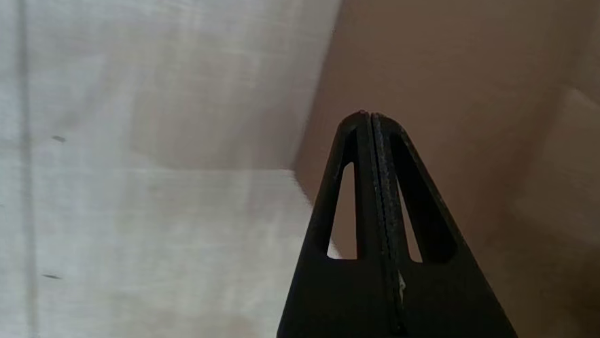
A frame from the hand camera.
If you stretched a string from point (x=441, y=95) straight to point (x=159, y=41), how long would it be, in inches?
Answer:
4.3in.
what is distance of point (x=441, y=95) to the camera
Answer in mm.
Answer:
146mm.
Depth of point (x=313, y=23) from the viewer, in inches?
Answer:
7.6in.
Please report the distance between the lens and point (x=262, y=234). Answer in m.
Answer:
0.257m.
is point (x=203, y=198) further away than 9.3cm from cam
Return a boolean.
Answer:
True
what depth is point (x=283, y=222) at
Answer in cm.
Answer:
25.7cm.
